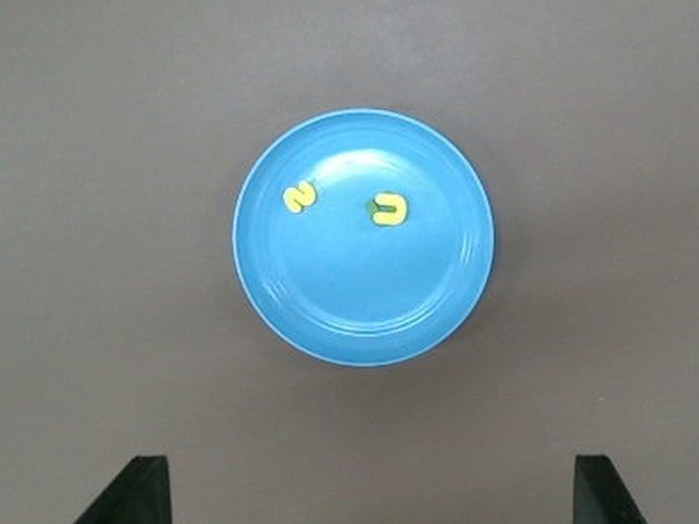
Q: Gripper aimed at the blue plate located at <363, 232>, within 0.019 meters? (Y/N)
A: N
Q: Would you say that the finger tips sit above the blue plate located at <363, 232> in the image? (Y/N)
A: N
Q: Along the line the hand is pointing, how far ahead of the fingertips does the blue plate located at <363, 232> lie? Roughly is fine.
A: 38 centimeters
